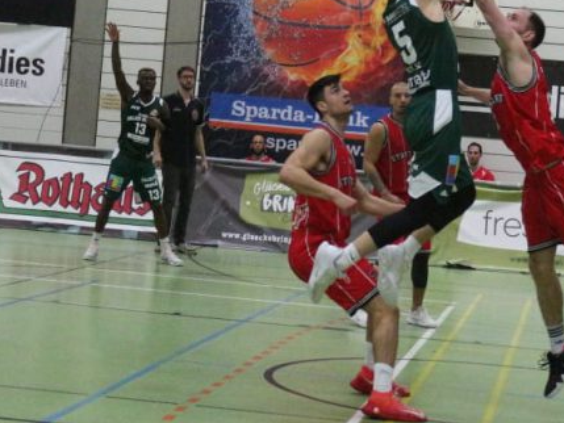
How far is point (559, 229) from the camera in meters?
6.93

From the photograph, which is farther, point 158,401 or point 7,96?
point 7,96

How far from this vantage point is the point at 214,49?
19546 millimetres

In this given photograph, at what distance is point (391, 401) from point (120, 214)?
11.6 m

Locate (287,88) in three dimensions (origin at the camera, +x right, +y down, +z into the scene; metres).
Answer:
(0.08, -1.86, 19.27)

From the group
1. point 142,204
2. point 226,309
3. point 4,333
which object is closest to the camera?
point 4,333

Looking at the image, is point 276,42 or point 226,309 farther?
point 276,42

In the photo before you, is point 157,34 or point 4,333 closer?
point 4,333

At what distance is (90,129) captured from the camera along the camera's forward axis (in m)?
19.8

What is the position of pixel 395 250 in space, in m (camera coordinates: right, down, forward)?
(0.59, 0.20, 6.62)

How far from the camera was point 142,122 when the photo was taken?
1421 centimetres

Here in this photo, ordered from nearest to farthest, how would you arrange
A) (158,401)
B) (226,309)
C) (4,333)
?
(158,401)
(4,333)
(226,309)

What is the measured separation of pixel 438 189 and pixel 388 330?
79 centimetres

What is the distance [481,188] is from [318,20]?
429 cm

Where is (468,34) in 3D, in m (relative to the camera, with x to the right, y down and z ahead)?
(2.76, -2.61, 18.57)

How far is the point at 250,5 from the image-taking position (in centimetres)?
1944

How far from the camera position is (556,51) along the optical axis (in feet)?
61.7

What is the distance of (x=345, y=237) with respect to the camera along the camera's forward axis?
735cm

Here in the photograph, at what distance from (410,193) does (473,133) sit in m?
12.6

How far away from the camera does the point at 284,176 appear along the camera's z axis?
6604mm

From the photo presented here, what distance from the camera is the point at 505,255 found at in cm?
1636

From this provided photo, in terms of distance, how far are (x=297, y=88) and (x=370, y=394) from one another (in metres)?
12.4

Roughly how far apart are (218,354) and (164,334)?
2.74 feet
